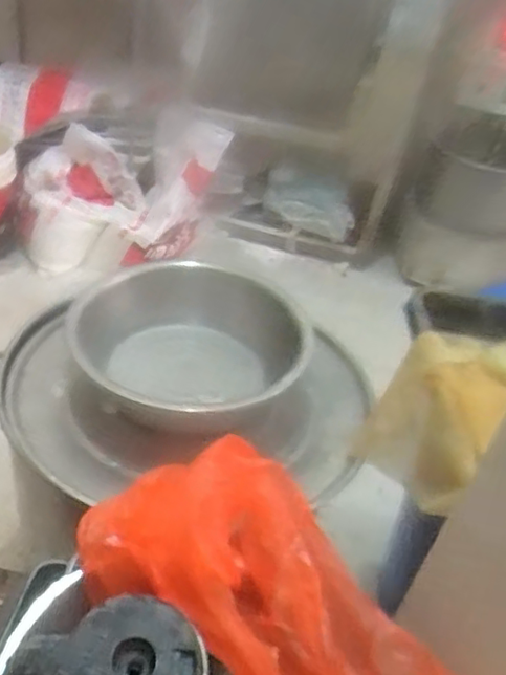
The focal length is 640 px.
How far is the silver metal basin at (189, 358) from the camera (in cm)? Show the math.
Edge pixels: (66, 342), (312, 342)
Physical span ≈ 34.3 cm
Span in the image = 312 - 66 = 246 px
Depth = focal length · physical span / span in the image = 640 · 34.3 / 246 = 89.2 cm
